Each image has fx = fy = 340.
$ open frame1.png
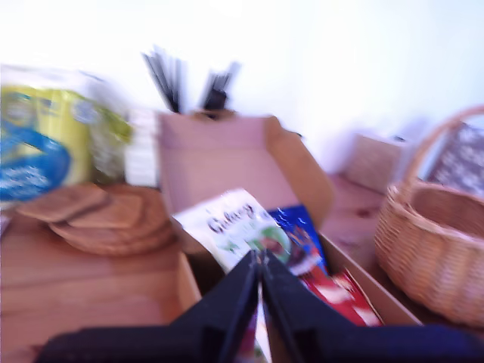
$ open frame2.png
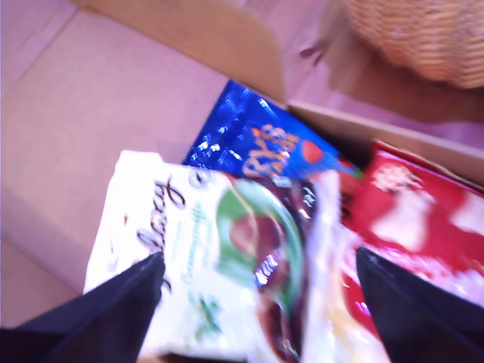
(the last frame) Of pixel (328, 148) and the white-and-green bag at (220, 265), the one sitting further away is pixel (328, 148).
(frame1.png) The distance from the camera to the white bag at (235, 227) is 16.2 inches.
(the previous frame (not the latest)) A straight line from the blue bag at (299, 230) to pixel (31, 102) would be 17.0 inches long.
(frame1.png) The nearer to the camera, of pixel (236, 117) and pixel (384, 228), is pixel (384, 228).
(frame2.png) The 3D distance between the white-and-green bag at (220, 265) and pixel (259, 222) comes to 1.4 inches.
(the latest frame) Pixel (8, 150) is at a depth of 10.4 inches.
